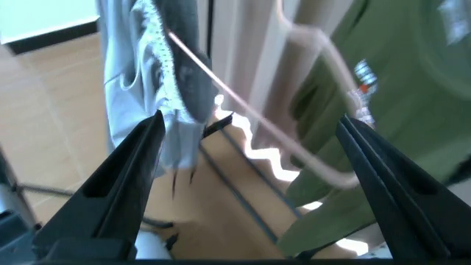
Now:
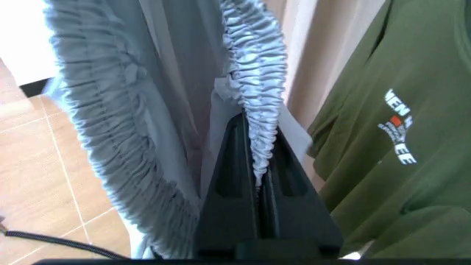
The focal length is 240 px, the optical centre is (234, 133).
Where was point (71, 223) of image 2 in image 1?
[73, 178]
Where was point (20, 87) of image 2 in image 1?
[7, 46]
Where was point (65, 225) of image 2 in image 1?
[68, 180]
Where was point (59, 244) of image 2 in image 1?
[63, 197]
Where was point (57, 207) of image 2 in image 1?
[57, 165]
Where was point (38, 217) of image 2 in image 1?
[40, 173]
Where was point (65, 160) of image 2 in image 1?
[60, 120]
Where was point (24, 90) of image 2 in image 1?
[12, 49]
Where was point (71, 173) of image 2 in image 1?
[68, 133]
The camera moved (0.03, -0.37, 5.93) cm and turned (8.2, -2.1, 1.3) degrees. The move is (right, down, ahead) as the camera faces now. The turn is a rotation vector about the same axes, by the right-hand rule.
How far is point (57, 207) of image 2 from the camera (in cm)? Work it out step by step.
Same point in image 1: (57, 165)
Lens distortion: small
With the camera's turn undone = (57, 165) rotated by (-8.2, 2.1, -1.3) degrees = (66, 204)
Parallax in x = 66 − 57 = 9 px, too small to triangulate
Depth by eye ≈ 105.9 cm
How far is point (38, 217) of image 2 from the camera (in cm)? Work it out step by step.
Same point in image 1: (40, 173)
Lens distortion: small
With the camera's turn undone = (40, 173) rotated by (-8.2, 2.1, -1.3) degrees = (49, 212)
Parallax in x = 49 − 38 = 11 px
Pixels from centre = 49 − 234 = -185 px
Depth = (focal length × move right − pixels from centre × move ahead) ÷ parallax = (240 × 0.03 − (-185) × 5.93) ÷ 11 = (7.2 − (-1097.05)) ÷ 11 = 1104.25 ÷ 11 = 100.4 cm
